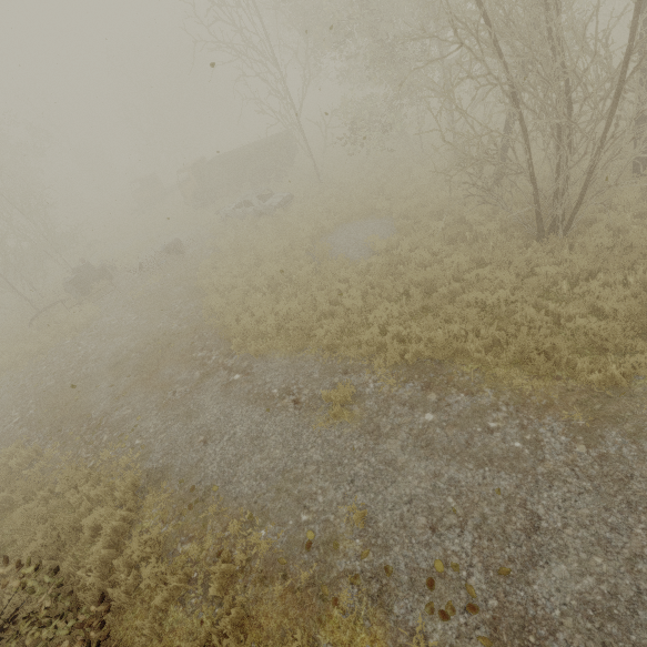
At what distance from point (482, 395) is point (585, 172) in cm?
541

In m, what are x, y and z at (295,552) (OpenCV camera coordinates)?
(-0.44, 3.54, 5.65)

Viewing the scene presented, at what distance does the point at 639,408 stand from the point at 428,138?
16.2 meters

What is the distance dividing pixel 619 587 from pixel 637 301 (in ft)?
14.8

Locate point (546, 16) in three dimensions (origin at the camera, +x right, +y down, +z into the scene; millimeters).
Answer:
(4106, -5683, 6484)

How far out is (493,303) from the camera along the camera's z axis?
8219 mm

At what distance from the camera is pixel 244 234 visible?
16837mm

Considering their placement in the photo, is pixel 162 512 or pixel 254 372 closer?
pixel 162 512

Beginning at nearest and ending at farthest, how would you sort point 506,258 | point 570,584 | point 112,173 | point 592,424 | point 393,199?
1. point 570,584
2. point 592,424
3. point 506,258
4. point 393,199
5. point 112,173

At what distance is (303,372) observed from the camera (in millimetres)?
8656

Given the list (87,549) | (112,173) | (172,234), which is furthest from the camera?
(112,173)

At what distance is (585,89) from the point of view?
22.7 ft

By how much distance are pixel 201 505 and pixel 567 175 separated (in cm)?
1056

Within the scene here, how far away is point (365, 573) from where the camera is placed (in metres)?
5.16

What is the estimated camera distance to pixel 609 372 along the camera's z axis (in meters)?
5.96

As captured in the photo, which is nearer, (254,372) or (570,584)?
(570,584)

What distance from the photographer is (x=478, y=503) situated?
5383 millimetres

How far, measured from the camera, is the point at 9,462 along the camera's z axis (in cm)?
909

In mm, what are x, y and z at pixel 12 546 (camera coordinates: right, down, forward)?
(-6556, 4684, 7443)

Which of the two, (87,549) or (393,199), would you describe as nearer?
(87,549)

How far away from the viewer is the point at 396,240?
38.7 feet

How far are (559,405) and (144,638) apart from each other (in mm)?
7335

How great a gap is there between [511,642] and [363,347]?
5200 millimetres
